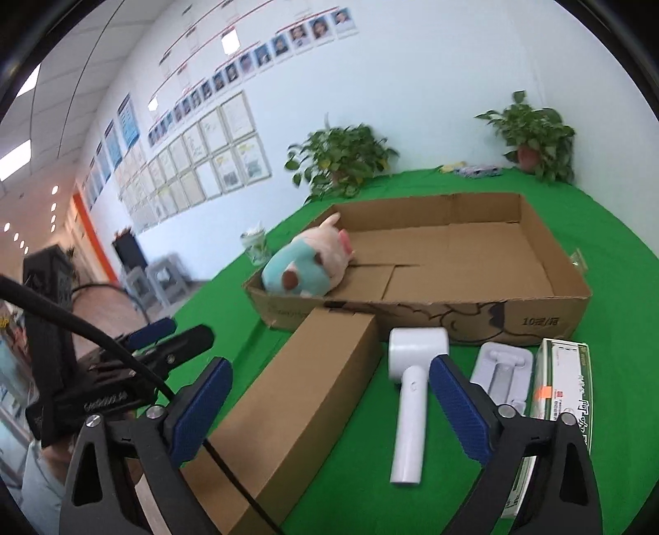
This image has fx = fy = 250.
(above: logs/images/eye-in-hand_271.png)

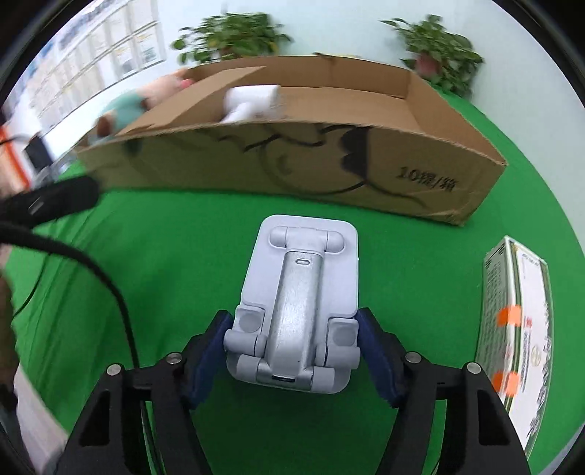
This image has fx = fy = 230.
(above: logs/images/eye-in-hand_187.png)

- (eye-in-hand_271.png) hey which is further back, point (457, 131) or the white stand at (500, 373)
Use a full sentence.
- Of point (457, 131) and the white stand at (500, 373), the more remote from the camera is point (457, 131).
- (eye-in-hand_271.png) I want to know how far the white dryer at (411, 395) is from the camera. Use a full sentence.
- The camera is separated from the white dryer at (411, 395) by 0.209 m.
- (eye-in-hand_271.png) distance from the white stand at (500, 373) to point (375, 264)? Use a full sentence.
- The Euclidean distance from the white stand at (500, 373) to point (375, 264) measures 0.322 m.
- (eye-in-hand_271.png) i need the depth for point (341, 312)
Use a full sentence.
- The estimated depth of point (341, 312) from the camera is 0.297 m.
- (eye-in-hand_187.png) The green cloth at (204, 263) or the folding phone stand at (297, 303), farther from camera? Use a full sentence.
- Of the green cloth at (204, 263) and the folding phone stand at (297, 303), the one sitting further away is the green cloth.
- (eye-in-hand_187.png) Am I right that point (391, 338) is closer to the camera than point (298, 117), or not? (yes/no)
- Yes
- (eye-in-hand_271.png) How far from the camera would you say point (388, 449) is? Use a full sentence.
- Looking through the camera, point (388, 449) is about 0.201 m away.
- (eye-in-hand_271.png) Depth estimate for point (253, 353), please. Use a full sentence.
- Point (253, 353) appears at a camera distance of 0.367 m.
